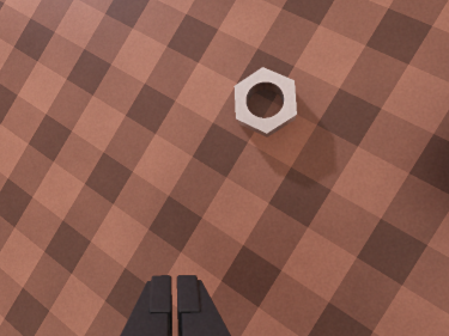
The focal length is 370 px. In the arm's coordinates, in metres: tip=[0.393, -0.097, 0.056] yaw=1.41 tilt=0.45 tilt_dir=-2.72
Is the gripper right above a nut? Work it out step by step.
Nut: pixel (265, 84)
Where the gripper would land: (192, 271)
Offset right in the image ≈ 0.028 m
Offset up in the image ≈ 0.063 m
Image right, in the arm's axes = (cos(yaw), sin(yaw)) = (cos(1.41), sin(1.41)) = (0.160, 0.987)
Image up, in the arm's axes = (-sin(yaw), cos(yaw)) = (-0.987, 0.160)
Move = offset right × image right + offset up × image up = 0.028 × (0.160, 0.987) + 0.063 × (-0.987, 0.160) = (-0.058, 0.038) m
New position = tip + move = (0.393, -0.097) + (-0.058, 0.038) = (0.335, -0.059) m
Length of the move = √((-0.058)² + 0.038²) = 0.069 m
Lined up (within 0.02 m)? 0.069 ≥ 0.02, so no
